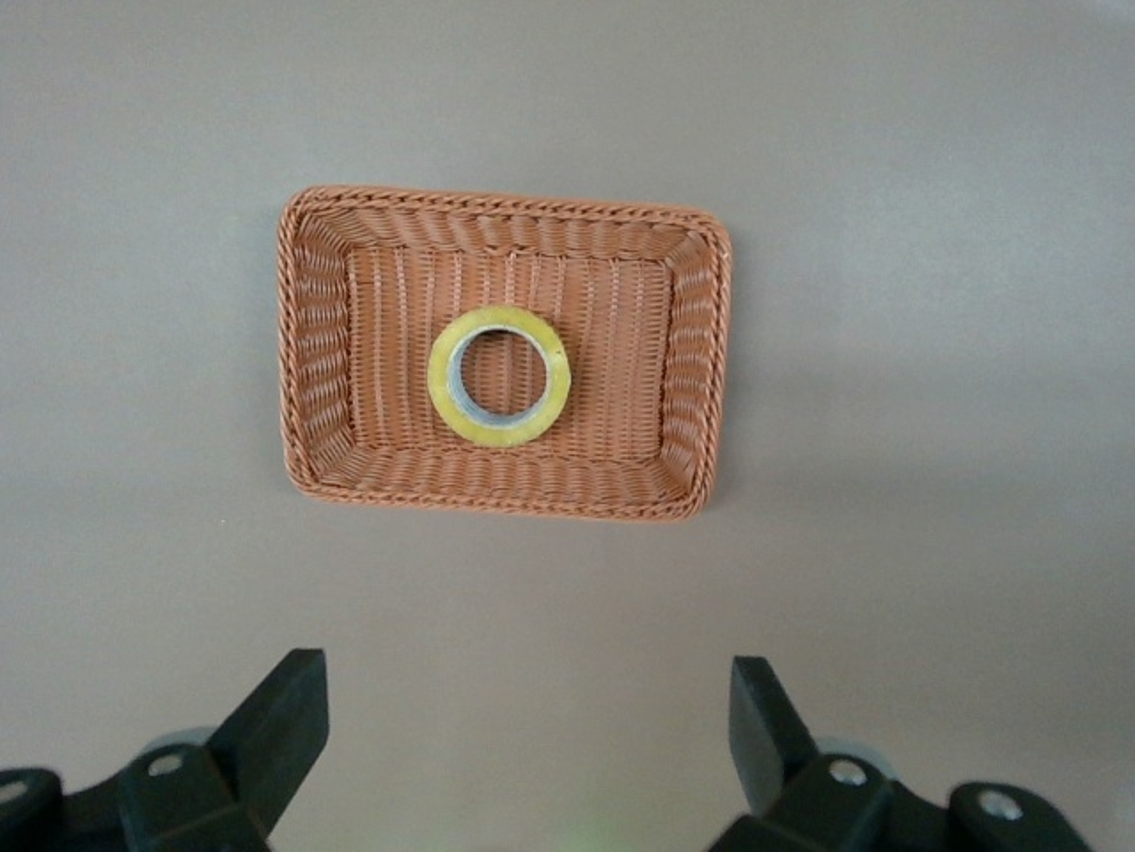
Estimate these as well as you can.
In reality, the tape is 11.3 cm wide.
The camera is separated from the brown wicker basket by 58.0 cm.
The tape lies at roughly 56.5 cm from the camera.
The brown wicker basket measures 24.5 cm across.
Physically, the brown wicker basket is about 34.5 cm in length.
